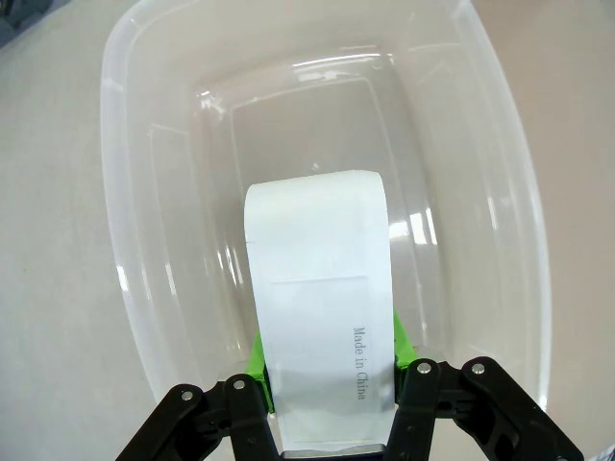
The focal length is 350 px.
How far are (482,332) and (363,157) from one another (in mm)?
172

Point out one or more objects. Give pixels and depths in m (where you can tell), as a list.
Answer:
- clear plastic tub (480, 126)
- bare white clock (322, 318): 0.111 m

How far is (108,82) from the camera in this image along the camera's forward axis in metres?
0.156

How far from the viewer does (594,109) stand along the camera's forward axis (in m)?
0.236

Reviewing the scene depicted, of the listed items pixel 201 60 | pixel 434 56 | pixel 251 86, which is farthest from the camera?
pixel 251 86

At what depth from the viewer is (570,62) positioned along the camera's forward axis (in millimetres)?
236

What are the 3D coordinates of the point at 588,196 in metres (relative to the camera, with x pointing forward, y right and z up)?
(0.241, 0.258, 0.035)

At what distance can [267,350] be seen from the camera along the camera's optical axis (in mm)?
113

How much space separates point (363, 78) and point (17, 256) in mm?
417

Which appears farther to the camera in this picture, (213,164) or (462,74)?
(213,164)

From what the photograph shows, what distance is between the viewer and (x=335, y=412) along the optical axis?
11.8 cm

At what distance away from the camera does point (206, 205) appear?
25.5cm

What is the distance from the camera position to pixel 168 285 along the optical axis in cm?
19.2

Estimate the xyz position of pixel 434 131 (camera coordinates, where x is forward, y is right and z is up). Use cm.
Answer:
(24.9, 10.0, 8.0)

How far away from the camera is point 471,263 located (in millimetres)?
251

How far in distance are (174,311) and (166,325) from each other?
1.3 centimetres

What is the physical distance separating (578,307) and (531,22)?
274mm

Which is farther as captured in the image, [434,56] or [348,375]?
[434,56]
